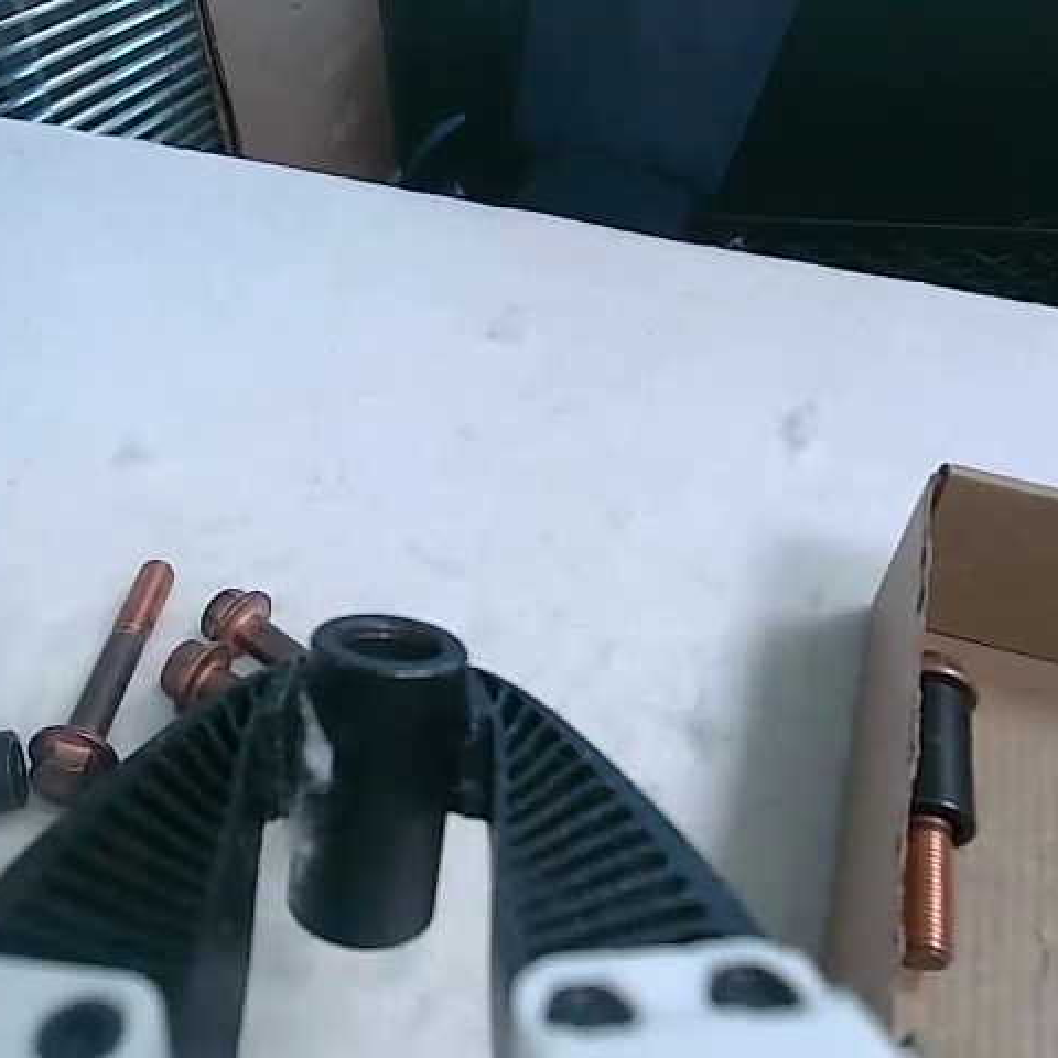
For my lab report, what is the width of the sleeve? Approximately 2.0 cm.
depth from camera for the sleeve Approximately 12.5 cm.
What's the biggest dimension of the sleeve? Approximately 4.3 cm.
